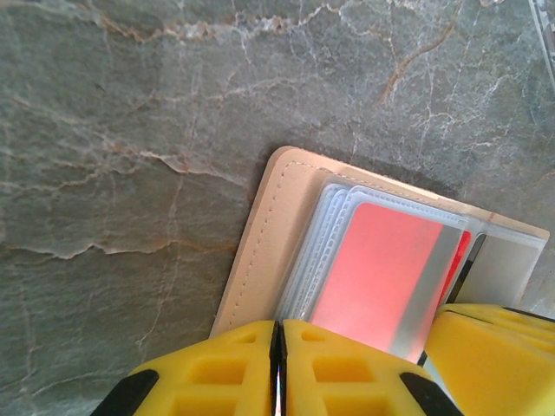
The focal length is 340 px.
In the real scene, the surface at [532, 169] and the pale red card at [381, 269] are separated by 90 mm, point to point.
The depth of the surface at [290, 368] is 65 mm.
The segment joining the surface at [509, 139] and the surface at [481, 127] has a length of 19 mm.
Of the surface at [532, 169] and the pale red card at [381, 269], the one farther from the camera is the surface at [532, 169].
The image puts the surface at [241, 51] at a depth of 70 mm.
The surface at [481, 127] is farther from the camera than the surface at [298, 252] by 26 mm.
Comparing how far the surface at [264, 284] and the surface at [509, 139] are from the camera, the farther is the surface at [509, 139].
